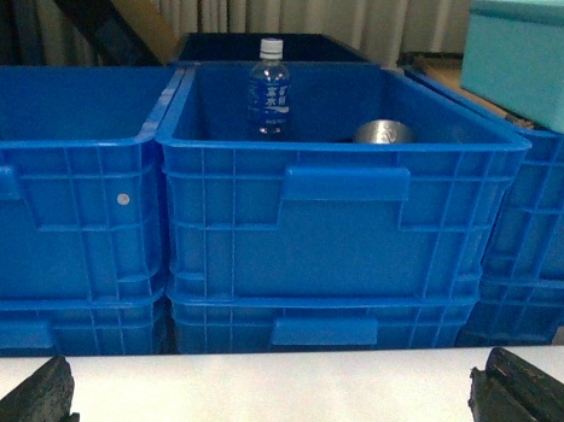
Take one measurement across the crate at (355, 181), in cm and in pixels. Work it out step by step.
Real size ≈ 29.7 cm
Edge pixels: (166, 179), (508, 183)
Apparent size = √((508 − 166)² + (183 − 179)²) = 342 px
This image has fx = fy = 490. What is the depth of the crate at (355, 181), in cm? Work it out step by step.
Depth = focal length × real size / apparent size = 490 × 29.7 / 342 = 42.6 cm
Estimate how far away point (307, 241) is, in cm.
44.8
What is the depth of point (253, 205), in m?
0.43
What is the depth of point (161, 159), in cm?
43.5
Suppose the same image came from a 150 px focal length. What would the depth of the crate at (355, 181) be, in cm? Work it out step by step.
Depth = focal length × real size / apparent size = 150 × 29.7 / 342 = 13.0 cm
